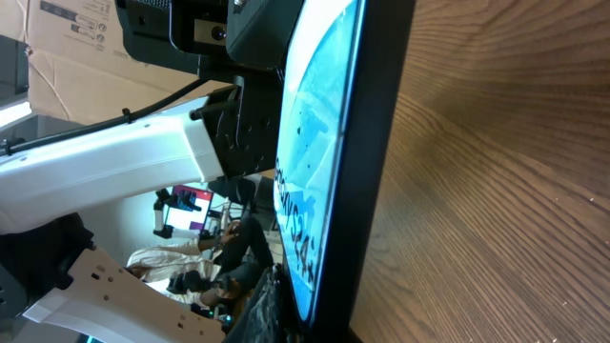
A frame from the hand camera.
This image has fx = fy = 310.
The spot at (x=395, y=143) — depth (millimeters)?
418 millimeters
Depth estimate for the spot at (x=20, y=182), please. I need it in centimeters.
22.8 centimeters
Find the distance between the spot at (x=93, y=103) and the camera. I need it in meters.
0.712 meters
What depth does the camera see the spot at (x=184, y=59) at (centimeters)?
20.9 centimeters
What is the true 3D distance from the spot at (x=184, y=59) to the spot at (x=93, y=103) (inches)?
25.6 inches
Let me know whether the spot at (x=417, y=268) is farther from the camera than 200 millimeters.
yes
